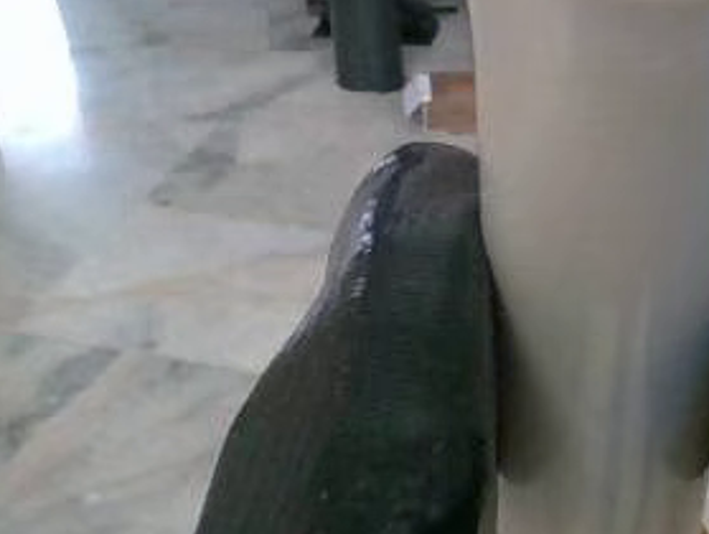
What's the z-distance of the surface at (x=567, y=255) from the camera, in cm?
Approx. 7.1 cm
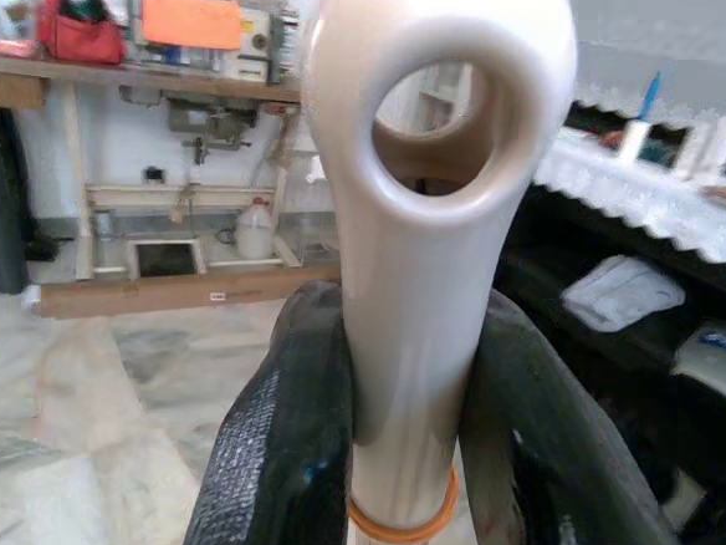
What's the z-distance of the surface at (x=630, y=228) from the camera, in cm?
Approx. 112.8 cm
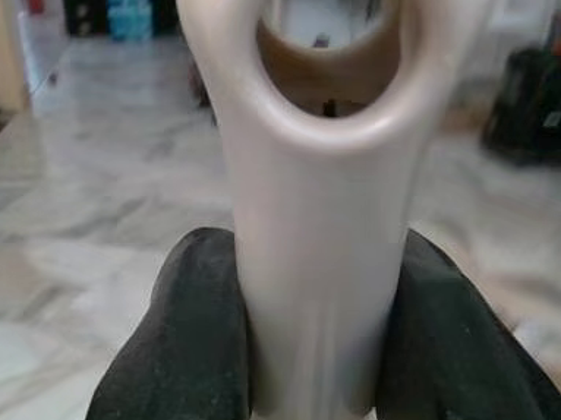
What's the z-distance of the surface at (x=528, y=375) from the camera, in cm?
Approx. 6.8 cm
